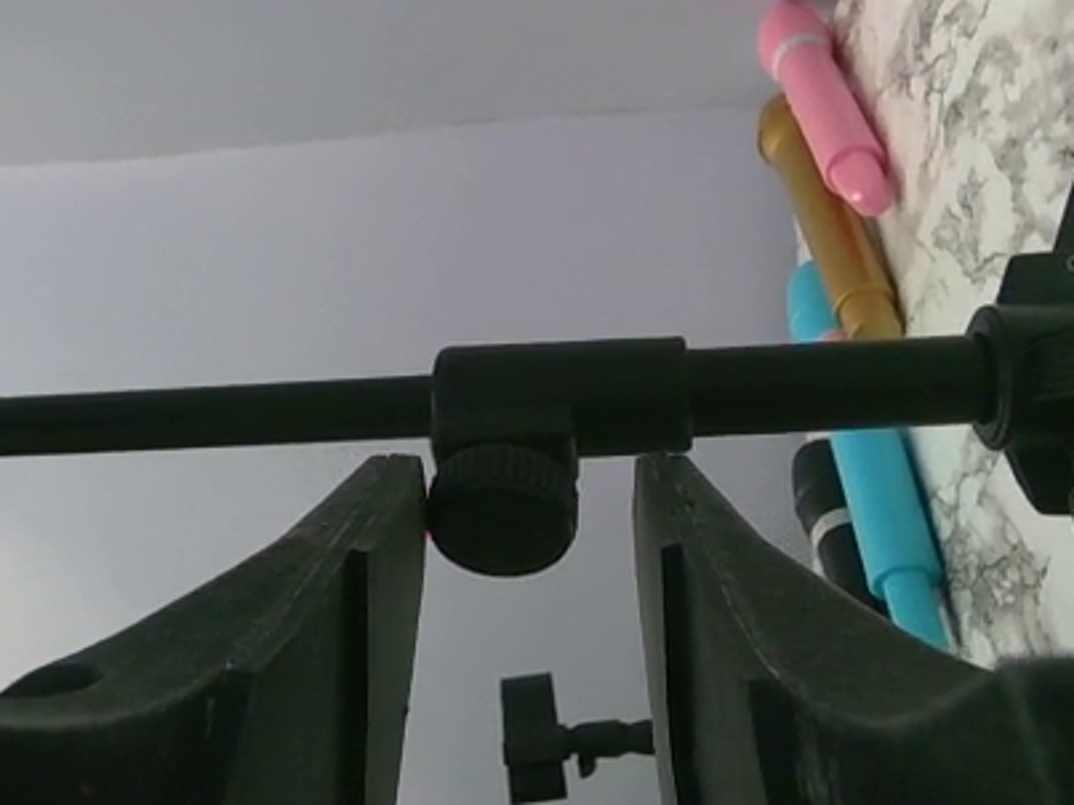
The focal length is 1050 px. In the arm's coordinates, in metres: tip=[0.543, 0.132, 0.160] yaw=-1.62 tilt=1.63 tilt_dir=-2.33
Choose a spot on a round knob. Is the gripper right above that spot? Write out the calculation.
Round knob: pixel (505, 507)
Where the gripper would land: (547, 472)
Error right in the picture ≈ -0.005 m
Error up in the picture ≈ 0.004 m
Picture right, in the arm's axes = (cos(yaw), sin(yaw)) = (cos(-1.62), sin(-1.62)) = (-0.049, -0.999)
Picture up, in the arm's axes = (-sin(yaw), cos(yaw)) = (0.999, -0.049)
Move = error right × picture right + error up × picture up = -0.005 × (-0.049, -0.999) + 0.004 × (0.999, -0.049) = (0.004, 0.005) m
New position = tip + move = (0.543, 0.132) + (0.004, 0.005) = (0.547, 0.137) m
Length of the move = √(0.004² + 0.005²) = 0.006 m
Lined up (within 0.02 m)? 0.006 < 0.02, so yes
